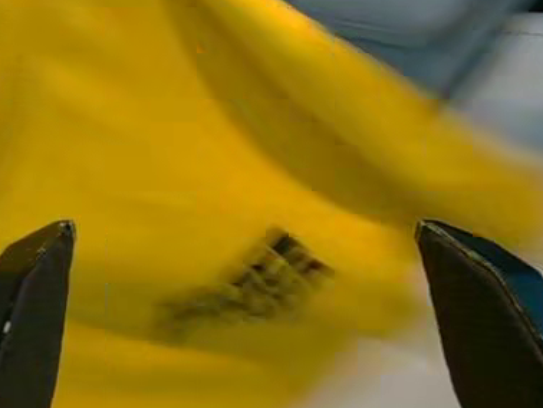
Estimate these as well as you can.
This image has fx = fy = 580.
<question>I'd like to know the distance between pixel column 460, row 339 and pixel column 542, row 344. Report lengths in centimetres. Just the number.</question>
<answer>2.1</answer>
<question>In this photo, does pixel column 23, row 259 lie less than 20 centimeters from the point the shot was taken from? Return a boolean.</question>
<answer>True</answer>
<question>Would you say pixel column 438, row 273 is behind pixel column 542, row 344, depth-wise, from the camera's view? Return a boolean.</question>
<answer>True</answer>
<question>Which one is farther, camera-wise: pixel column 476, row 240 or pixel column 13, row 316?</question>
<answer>pixel column 476, row 240</answer>
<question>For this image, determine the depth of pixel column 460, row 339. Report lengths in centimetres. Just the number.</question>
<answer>10.3</answer>
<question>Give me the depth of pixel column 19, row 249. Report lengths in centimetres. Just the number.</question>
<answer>9.5</answer>
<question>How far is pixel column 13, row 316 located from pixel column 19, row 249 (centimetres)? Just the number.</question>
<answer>1.8</answer>
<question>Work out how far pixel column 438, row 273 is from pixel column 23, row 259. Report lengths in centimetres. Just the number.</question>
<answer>7.2</answer>
